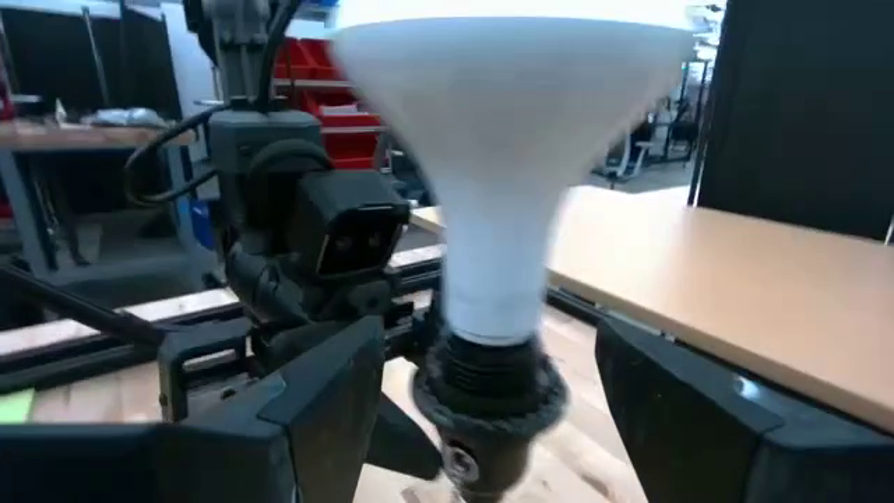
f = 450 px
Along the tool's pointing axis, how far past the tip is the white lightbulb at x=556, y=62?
Around 5mm
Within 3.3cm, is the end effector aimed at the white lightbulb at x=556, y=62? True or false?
False
